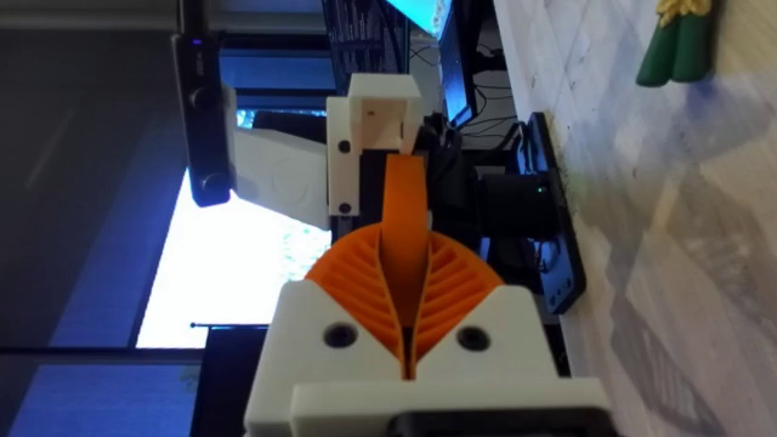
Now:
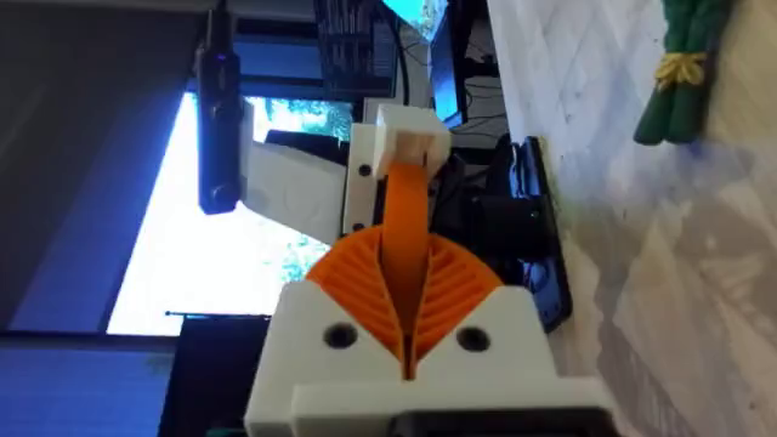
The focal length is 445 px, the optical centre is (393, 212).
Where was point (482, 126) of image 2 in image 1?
[497, 128]
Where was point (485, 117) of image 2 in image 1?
[499, 118]
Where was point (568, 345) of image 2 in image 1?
[583, 322]
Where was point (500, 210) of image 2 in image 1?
[506, 186]
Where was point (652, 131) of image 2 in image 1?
[656, 71]
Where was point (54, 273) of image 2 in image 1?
[84, 290]
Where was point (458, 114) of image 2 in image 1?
[468, 109]
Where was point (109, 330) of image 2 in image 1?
[139, 344]
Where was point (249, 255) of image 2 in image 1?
[271, 265]
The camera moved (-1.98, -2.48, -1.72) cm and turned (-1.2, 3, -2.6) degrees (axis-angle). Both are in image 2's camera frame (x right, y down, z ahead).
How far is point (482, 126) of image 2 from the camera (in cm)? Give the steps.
Match in image 1: (497, 128)
Lens distortion: small
With the camera's turn undone = (497, 128) rotated by (1.2, -3, 2.6) degrees = (477, 124)
Shift in x = 477 - 482 = -5 px, too small to triangulate
Depth by eye ≈ 245.8 cm
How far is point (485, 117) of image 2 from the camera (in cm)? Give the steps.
Match in image 1: (499, 118)
Lens distortion: small
With the camera's turn undone = (499, 118) rotated by (1.2, -3, 2.6) degrees = (479, 114)
Shift in x = 479 - 485 = -6 px, too small to triangulate
Depth by eye ≈ 245.6 cm
